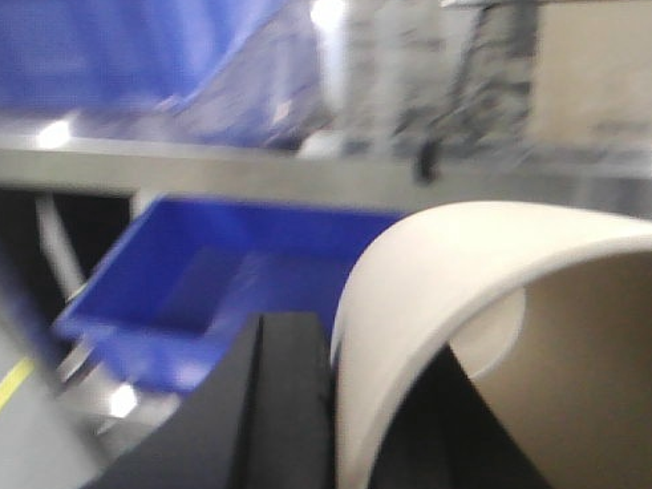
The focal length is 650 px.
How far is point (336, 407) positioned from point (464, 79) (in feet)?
2.110

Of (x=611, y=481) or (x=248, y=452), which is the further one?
(x=611, y=481)

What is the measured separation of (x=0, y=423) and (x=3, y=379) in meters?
0.148

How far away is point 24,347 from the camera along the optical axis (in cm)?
102.0

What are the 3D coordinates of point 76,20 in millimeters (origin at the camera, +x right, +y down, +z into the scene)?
(-276, -248, 717)

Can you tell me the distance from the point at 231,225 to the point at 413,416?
117.7 cm

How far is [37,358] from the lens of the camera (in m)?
1.047

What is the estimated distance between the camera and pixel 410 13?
2.799ft

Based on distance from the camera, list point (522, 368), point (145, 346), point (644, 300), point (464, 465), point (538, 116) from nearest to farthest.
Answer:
point (464, 465) < point (644, 300) < point (522, 368) < point (538, 116) < point (145, 346)

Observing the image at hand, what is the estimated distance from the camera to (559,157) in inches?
21.16

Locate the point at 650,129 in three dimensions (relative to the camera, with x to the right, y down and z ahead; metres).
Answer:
(0.282, -0.100, 0.562)

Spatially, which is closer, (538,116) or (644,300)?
(644,300)

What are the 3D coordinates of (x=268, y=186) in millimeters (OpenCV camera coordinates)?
(-56, -57, 638)

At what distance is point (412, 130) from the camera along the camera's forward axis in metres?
0.617

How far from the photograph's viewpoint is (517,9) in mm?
804

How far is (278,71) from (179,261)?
570 millimetres

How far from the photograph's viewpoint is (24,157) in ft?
2.419

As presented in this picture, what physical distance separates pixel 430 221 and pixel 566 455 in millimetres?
63

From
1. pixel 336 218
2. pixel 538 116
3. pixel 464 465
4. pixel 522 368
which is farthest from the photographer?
pixel 336 218

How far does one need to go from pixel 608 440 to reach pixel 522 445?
0.070 feet

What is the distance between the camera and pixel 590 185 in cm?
51.4

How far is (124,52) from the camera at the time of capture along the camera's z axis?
28.47 inches

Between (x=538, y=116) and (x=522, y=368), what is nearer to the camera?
(x=522, y=368)
